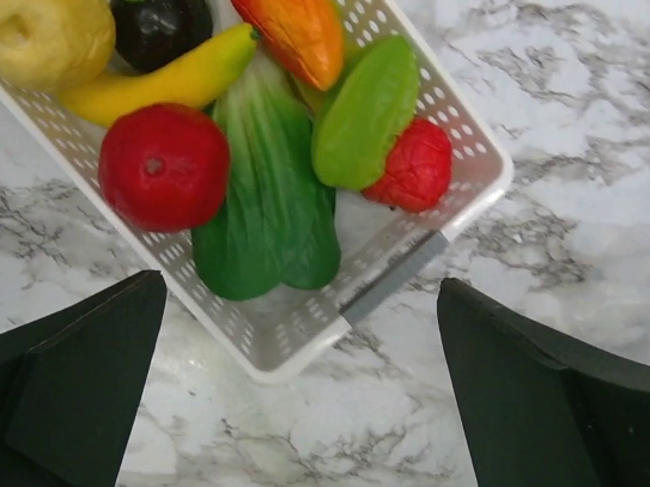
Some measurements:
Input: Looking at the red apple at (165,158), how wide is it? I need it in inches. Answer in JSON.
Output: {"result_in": 2.7}
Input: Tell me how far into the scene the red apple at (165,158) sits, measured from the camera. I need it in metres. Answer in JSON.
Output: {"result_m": 0.235}
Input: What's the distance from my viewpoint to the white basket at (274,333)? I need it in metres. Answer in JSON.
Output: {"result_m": 0.334}
